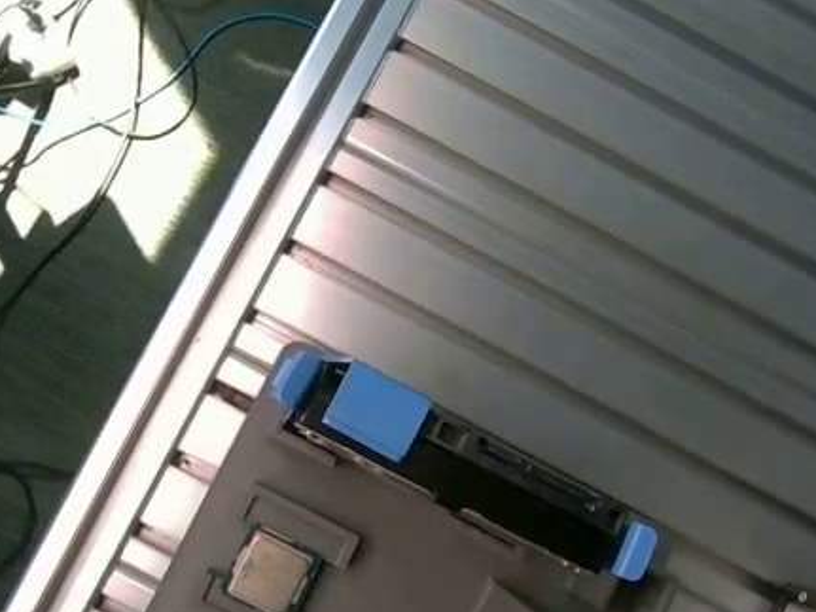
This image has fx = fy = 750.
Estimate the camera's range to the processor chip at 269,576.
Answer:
35.1 centimeters.
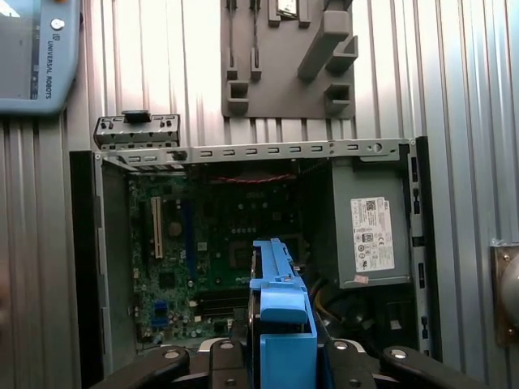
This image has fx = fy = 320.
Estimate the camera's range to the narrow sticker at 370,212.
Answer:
34.2 centimeters.
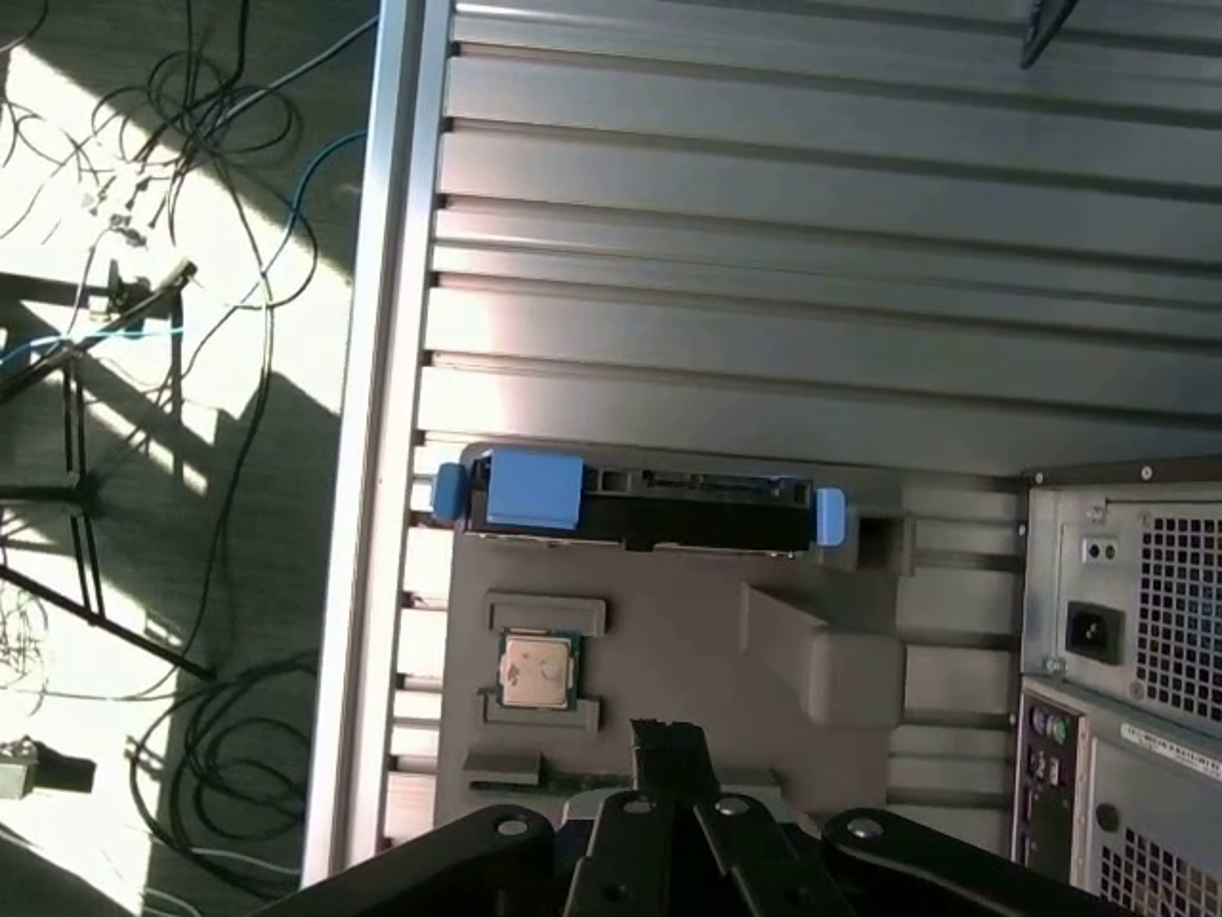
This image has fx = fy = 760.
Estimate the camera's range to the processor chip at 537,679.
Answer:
35.0 centimeters.
